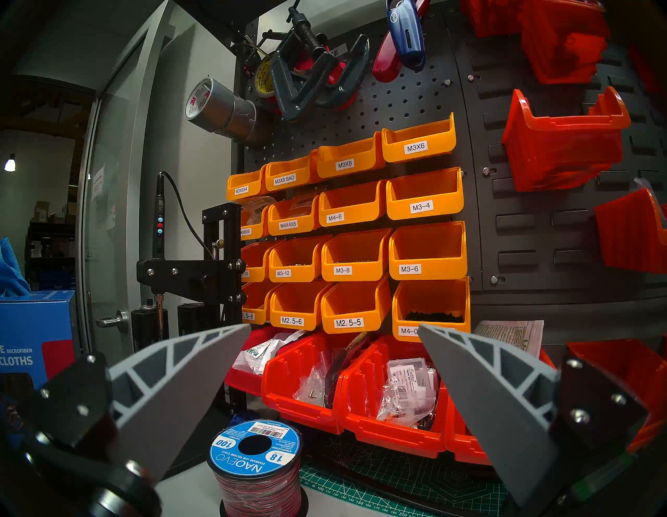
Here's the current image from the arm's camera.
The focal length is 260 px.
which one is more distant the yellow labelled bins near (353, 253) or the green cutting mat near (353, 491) the yellow labelled bins
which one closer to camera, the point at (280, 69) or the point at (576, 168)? the point at (576, 168)
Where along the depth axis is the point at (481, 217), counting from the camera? 13.3 inches
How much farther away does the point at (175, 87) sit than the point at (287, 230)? 20.0 inches
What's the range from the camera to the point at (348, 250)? 16.0 inches
